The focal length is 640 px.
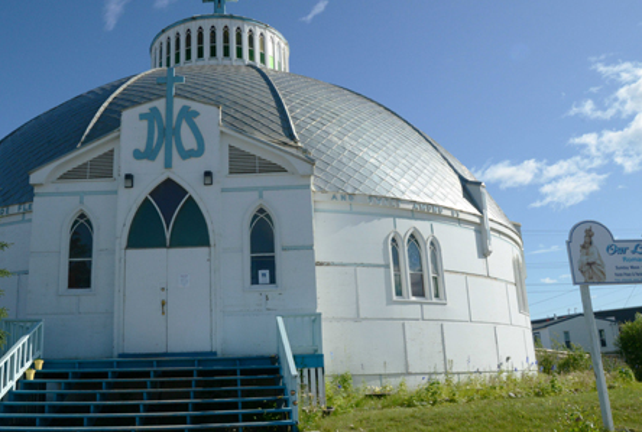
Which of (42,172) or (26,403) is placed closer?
(26,403)

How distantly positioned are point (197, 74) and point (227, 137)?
7044 mm

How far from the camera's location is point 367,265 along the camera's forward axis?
1566 cm

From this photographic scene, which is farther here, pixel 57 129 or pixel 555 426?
pixel 57 129

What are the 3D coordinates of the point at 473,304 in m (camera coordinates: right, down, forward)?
(4.04, 2.34, 17.31)

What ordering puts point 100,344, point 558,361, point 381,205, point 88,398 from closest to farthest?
point 88,398 < point 100,344 < point 381,205 < point 558,361

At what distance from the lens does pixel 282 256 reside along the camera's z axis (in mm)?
13958

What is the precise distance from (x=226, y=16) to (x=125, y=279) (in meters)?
14.8

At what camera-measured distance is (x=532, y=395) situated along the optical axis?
1398cm

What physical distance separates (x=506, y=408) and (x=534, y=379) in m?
5.94

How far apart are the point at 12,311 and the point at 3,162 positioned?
553cm

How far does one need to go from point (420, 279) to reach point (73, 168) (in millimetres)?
8964

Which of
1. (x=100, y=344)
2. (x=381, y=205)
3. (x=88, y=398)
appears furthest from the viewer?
(x=381, y=205)

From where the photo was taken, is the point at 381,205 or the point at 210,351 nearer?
the point at 210,351

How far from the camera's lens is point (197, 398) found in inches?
449

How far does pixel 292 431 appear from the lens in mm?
10265

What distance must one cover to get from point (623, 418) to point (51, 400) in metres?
9.69

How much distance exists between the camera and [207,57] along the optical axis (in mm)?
24659

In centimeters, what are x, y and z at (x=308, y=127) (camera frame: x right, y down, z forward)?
(-35, -248, 1784)

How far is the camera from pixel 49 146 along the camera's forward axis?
707 inches

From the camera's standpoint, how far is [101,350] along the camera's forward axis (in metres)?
13.7

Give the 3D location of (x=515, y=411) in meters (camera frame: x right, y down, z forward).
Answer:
(3.09, 3.10, 10.45)

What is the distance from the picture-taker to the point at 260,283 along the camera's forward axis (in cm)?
1392
